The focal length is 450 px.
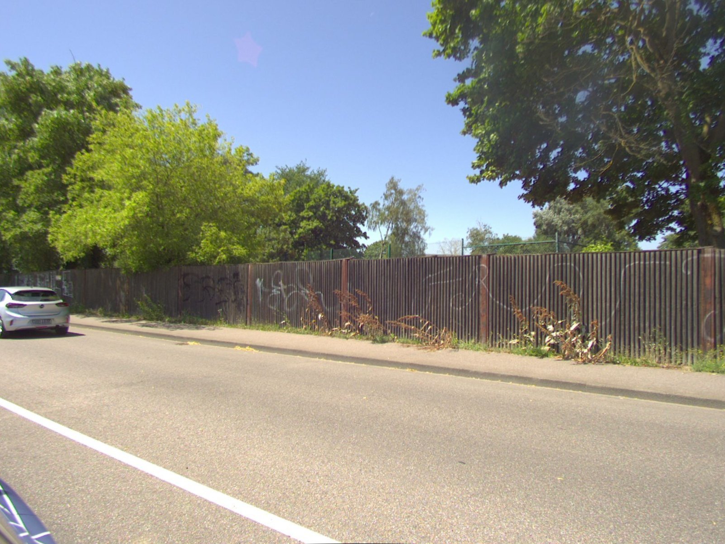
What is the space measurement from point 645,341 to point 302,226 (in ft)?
186

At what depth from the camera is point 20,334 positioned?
11.9 m

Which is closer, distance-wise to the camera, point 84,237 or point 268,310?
point 268,310

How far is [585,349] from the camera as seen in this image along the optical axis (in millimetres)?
8632

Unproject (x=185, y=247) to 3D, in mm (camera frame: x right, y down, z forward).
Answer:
(-6376, -851, 16290)

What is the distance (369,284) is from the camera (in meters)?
11.9

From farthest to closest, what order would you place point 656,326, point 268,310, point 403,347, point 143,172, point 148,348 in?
point 143,172 > point 268,310 > point 148,348 > point 403,347 > point 656,326

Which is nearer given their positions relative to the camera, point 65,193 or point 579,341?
point 579,341

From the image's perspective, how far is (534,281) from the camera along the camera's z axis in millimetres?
9495

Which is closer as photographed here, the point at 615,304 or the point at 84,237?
the point at 615,304

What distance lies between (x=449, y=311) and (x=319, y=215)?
2151 inches

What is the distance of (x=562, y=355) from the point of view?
8.88m

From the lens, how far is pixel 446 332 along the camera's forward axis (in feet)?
31.6

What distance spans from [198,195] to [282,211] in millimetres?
4653

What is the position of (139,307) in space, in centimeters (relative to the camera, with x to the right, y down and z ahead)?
(-836, 128, 1694)

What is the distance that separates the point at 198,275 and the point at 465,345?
1056 centimetres

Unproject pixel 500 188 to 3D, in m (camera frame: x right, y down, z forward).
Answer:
(5.23, -3.09, 17.14)

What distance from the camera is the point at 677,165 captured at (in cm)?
1656

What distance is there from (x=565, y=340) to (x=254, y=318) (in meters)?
9.56

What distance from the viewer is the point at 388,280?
37.8 ft

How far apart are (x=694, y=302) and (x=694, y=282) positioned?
0.33 metres

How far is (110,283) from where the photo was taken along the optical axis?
2037cm

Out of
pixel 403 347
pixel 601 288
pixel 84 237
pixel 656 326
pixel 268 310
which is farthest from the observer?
pixel 84 237
